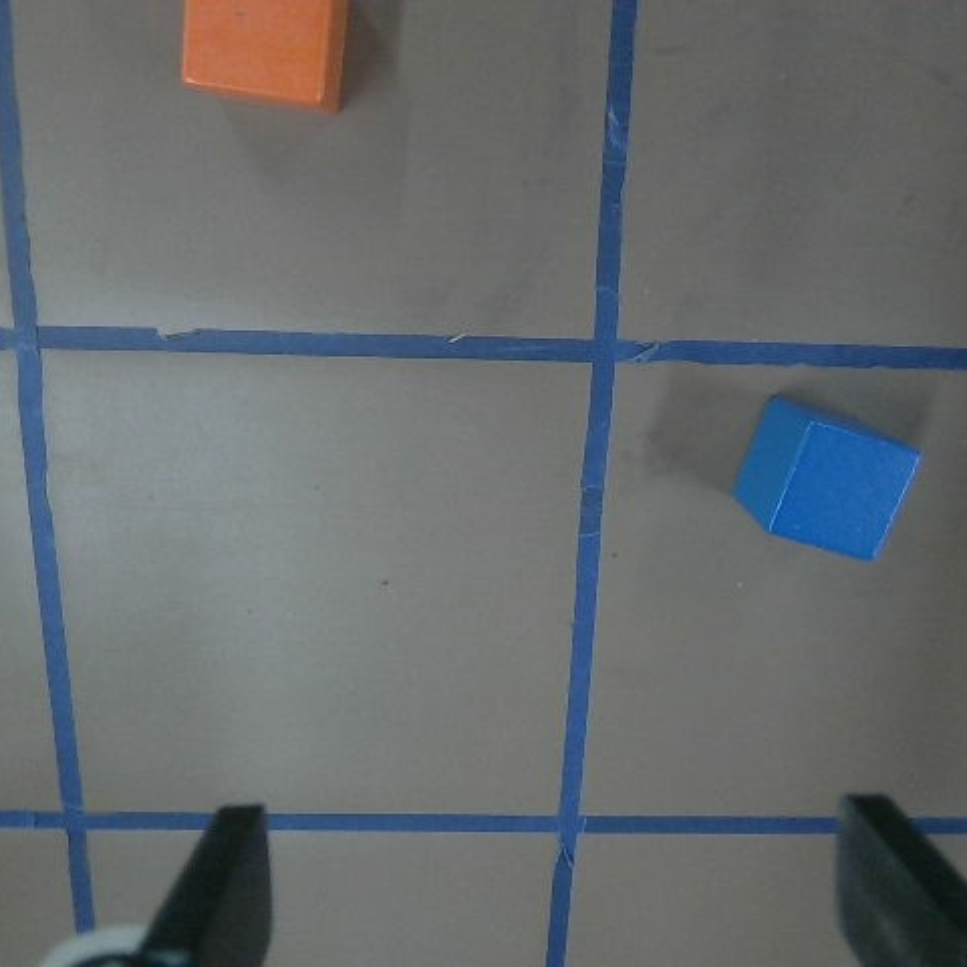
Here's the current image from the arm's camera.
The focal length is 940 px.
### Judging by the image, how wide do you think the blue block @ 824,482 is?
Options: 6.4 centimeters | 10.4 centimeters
6.4 centimeters

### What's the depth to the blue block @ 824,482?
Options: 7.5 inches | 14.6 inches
14.6 inches

